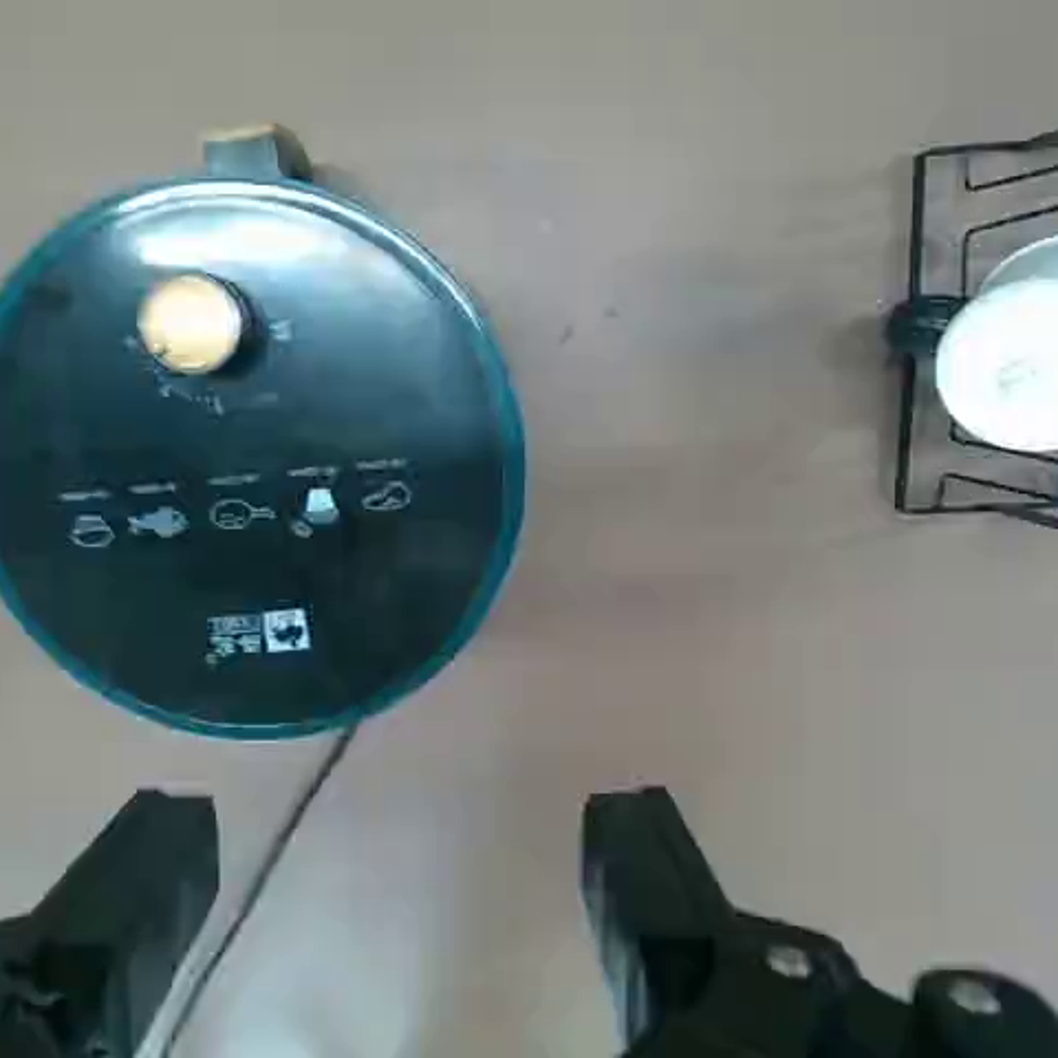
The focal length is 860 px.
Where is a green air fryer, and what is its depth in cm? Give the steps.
Position in the image: (239, 450)
Edges: (29, 254), (452, 657)
Size in pixels = √((452 - 29)² + (657 - 254)²) = 584 px
Actual size ≈ 20.9 cm
Distance from the camera = focal length × actual size / size in pixels = 860 × 20.9 / 584 = 30.8 cm
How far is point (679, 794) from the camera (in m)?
0.622
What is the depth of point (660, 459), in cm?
56.5
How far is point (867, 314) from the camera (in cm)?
54.0
